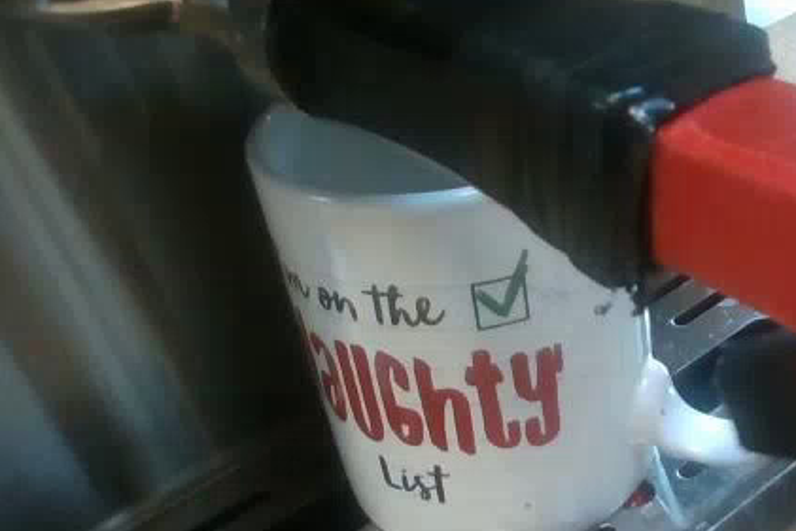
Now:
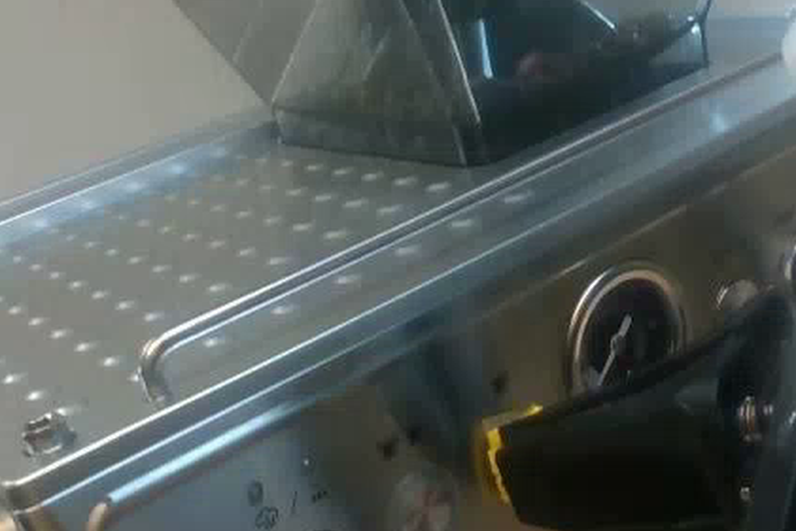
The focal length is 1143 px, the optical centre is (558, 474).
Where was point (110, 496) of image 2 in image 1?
out of view
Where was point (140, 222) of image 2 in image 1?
out of view
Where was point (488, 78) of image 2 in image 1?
out of view
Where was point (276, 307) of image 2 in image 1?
out of view
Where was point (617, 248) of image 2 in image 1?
out of view
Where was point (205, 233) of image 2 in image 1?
out of view
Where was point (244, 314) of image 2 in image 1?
out of view
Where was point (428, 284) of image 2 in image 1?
out of view
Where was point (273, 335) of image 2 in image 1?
out of view
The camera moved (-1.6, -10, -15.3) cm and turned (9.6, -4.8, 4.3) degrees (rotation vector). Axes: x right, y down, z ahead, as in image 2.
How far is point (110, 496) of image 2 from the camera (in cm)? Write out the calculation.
In image 1: out of view, so can't triangulate
Estimated depth ≈ 22.2 cm
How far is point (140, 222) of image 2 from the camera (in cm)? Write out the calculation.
In image 1: out of view, so can't triangulate
Estimated depth ≈ 35.9 cm
